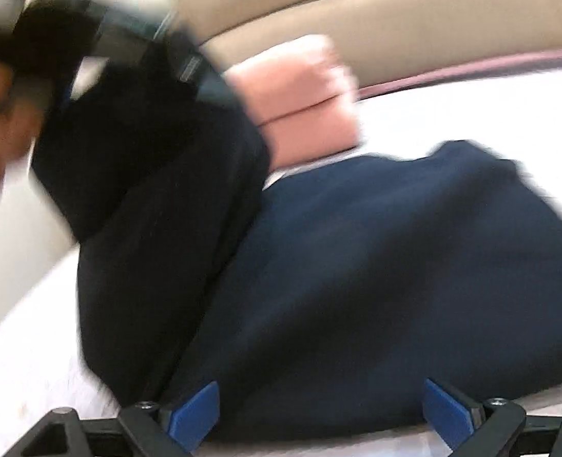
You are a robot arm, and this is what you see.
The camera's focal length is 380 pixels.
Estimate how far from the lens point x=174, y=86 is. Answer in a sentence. The z-distance from the camera to point x=174, y=86 is 212 millimetres.
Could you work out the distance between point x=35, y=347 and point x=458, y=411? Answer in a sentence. A straight line from point x=35, y=347 to point x=458, y=411 would be 492 millimetres long.
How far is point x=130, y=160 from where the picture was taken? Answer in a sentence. The depth of point x=130, y=160 is 223 millimetres.
